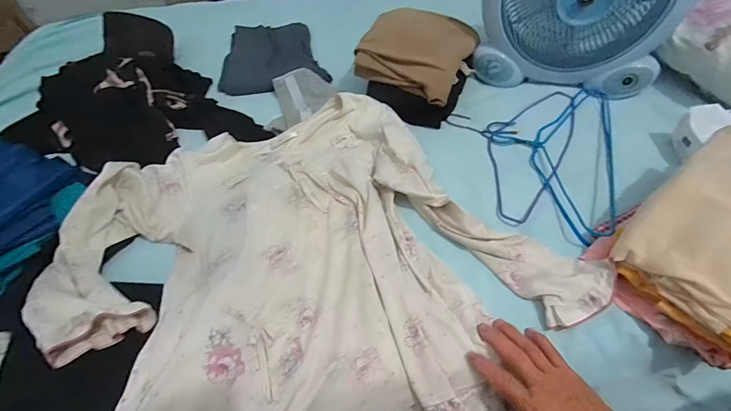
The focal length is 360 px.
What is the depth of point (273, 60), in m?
0.869
